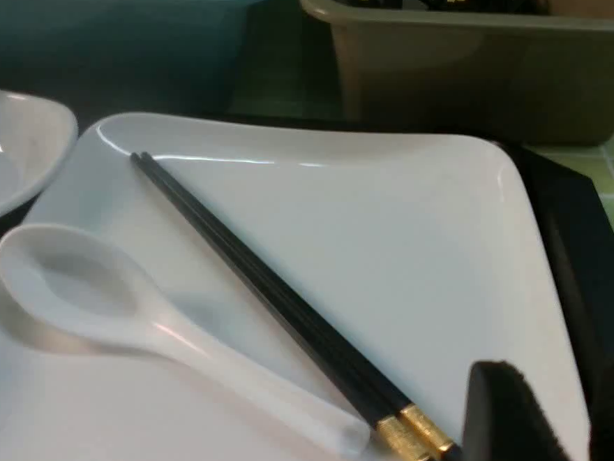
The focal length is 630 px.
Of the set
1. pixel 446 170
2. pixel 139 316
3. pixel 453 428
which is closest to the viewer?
pixel 453 428

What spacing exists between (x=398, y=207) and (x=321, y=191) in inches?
1.66

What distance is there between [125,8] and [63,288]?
0.152 metres

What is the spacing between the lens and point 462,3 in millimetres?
541

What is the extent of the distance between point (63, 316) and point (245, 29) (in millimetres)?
196

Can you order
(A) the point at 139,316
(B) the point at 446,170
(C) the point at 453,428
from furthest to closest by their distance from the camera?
(B) the point at 446,170 → (A) the point at 139,316 → (C) the point at 453,428

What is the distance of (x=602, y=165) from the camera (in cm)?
38.6

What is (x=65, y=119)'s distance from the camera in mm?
352

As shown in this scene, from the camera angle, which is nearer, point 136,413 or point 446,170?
point 136,413

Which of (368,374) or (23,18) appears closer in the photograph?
(368,374)

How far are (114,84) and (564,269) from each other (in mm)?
278

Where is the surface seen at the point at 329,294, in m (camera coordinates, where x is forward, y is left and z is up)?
(0.292, -0.011, -0.030)

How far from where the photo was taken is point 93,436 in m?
0.237

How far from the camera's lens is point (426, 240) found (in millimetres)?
317

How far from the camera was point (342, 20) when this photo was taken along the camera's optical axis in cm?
31.7

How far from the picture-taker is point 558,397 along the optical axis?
0.805 ft

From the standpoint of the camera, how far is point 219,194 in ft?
1.115

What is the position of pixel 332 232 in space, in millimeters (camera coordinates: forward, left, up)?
(321, -13, -1)

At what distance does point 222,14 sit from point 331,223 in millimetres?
127

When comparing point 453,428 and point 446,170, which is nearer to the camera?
point 453,428

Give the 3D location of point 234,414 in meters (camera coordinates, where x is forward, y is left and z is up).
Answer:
(0.245, 0.028, -0.071)

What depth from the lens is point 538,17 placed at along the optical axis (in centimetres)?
31.9
